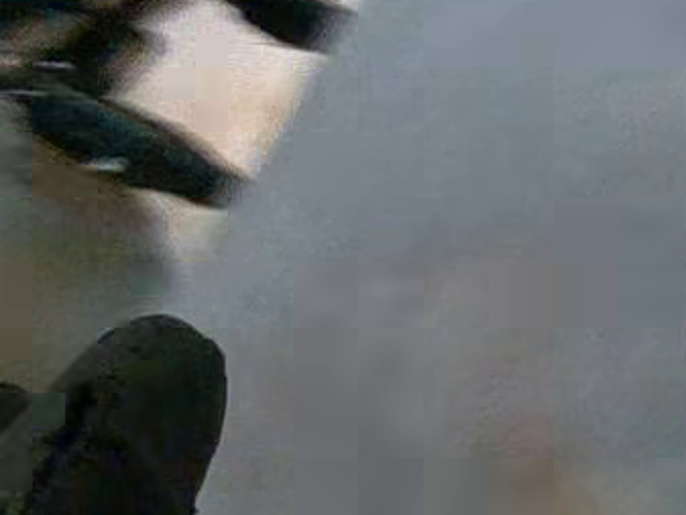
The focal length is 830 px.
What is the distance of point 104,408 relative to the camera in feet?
0.256

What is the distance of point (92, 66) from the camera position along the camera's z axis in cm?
27.5

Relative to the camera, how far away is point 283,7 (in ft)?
0.951

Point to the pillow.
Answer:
(650, 214)

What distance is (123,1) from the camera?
27.0 cm

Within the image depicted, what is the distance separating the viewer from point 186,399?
0.304ft

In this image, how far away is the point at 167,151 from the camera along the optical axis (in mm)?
262

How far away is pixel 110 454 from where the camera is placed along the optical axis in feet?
0.245

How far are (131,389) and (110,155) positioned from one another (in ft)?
0.633

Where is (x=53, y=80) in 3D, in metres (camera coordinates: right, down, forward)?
(-0.087, -0.053, 0.264)

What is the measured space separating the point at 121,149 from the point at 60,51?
0.037 metres

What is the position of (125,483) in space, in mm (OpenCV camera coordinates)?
(-19, 20, 75)

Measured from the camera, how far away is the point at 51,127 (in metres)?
0.260
